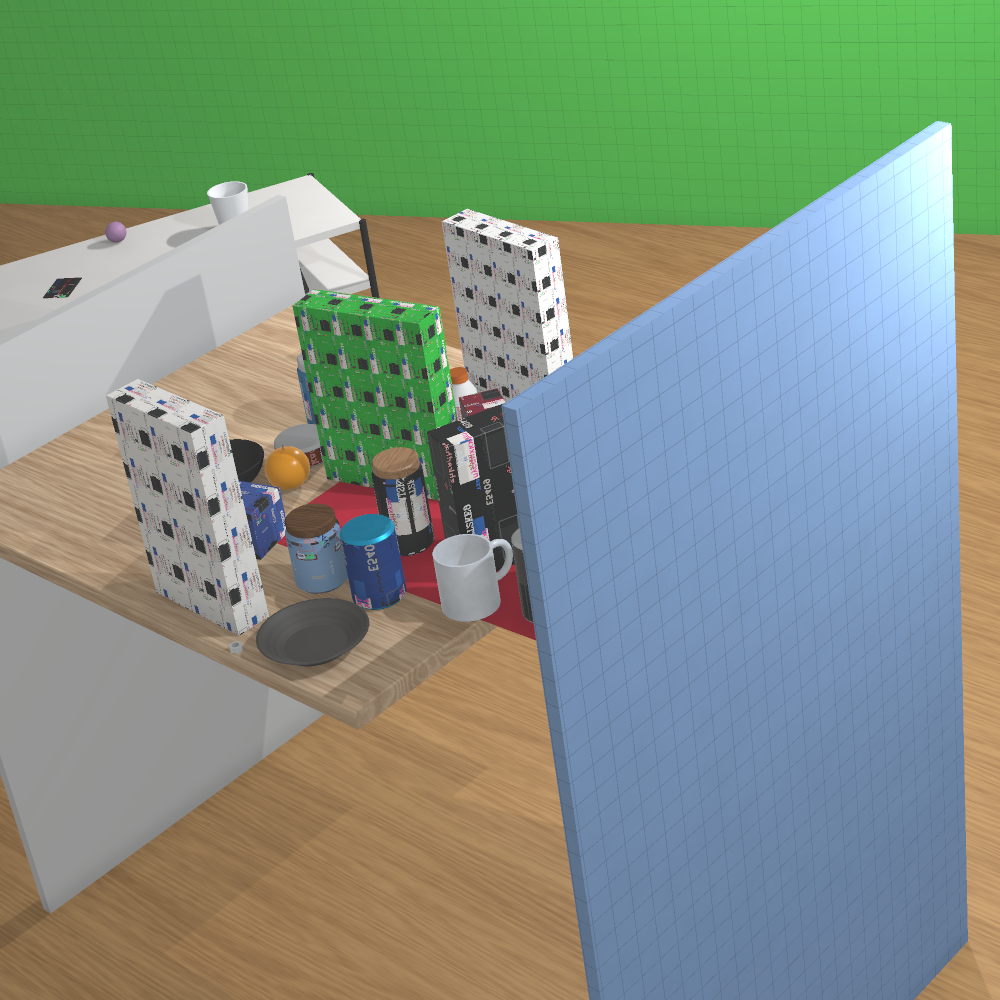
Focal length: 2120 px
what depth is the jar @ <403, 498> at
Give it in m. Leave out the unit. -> 2.88
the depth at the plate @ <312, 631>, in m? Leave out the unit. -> 2.80
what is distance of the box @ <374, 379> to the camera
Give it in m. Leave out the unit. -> 2.99
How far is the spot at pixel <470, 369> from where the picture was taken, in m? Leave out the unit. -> 3.29
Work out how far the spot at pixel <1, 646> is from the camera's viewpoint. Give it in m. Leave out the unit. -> 3.40
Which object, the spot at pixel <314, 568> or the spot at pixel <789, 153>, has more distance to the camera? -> spot at pixel <789, 153>
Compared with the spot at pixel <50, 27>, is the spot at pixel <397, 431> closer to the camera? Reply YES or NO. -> YES.
